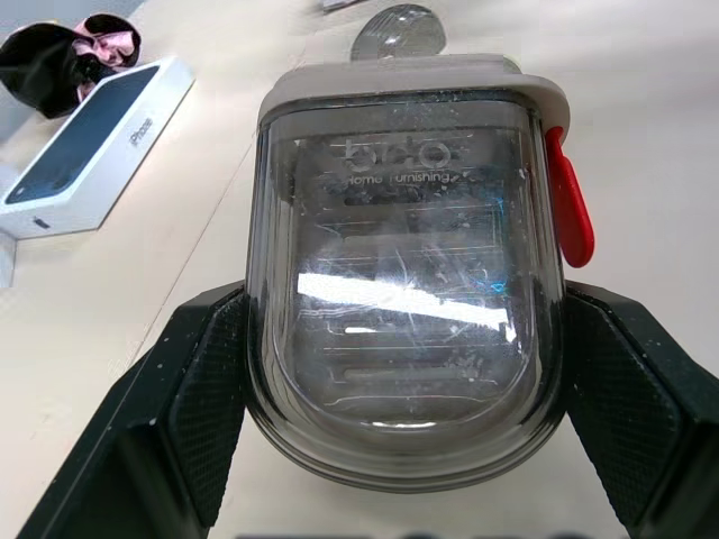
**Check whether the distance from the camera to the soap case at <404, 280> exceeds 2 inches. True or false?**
True.

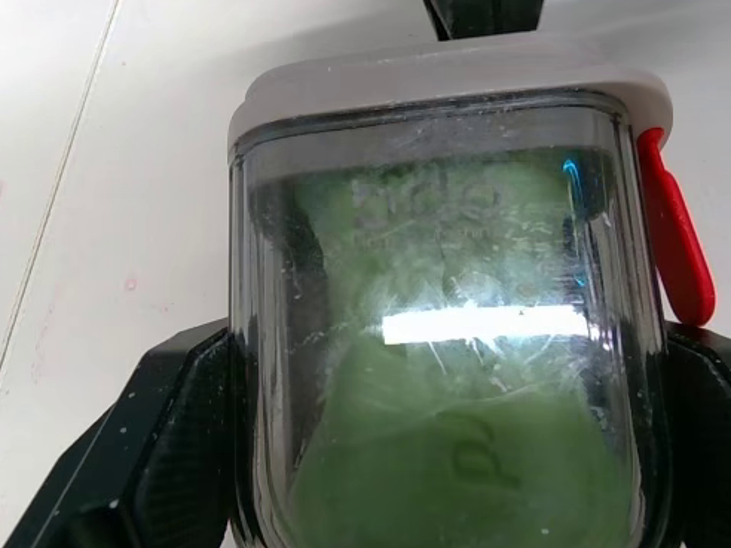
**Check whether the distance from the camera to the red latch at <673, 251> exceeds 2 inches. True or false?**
True.

